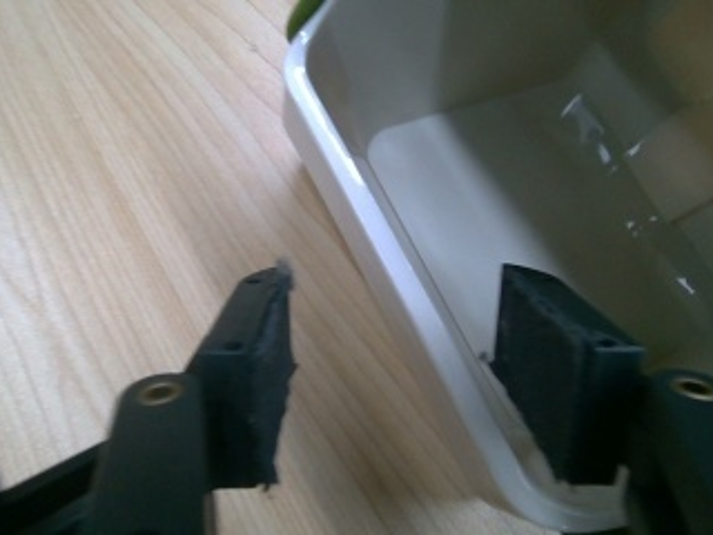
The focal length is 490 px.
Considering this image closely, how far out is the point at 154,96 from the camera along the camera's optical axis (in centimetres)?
18.8

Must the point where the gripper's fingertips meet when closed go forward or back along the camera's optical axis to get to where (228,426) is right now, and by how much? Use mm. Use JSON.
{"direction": "back", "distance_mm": 40}

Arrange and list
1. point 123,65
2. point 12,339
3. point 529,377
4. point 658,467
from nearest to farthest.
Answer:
point 658,467, point 529,377, point 12,339, point 123,65

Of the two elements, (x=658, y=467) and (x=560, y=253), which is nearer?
(x=658, y=467)

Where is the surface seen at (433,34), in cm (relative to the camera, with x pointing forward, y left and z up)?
(16.7, -2.7, 8.0)

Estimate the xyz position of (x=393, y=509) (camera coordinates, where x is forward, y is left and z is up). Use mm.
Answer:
(154, -12, -77)

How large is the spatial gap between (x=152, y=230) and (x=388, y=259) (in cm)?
9.7

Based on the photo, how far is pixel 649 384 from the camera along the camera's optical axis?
6.8cm

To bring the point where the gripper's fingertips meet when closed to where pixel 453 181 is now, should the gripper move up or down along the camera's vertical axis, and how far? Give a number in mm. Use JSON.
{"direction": "up", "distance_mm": 42}

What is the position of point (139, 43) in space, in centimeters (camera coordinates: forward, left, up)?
(19.5, 8.8, 9.1)

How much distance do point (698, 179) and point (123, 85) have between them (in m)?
0.228

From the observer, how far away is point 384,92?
0.594 ft

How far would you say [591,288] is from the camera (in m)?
0.196

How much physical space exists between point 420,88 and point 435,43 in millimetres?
20

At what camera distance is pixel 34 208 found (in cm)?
16.3

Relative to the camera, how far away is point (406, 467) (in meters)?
0.160

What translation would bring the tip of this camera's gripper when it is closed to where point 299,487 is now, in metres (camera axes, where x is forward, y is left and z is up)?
(0.038, 0.026, -0.062)

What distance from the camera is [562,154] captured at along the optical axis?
21.5 centimetres

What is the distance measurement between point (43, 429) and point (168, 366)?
38mm

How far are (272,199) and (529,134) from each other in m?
0.117

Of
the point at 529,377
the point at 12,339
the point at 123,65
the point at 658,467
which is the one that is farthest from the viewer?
the point at 123,65

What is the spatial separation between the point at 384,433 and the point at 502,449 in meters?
0.082

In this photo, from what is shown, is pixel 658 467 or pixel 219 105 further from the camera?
pixel 219 105

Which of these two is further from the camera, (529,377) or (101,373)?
(101,373)

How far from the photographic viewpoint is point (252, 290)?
92 mm

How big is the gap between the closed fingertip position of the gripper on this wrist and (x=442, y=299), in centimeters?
7.2

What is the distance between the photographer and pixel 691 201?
0.638 feet
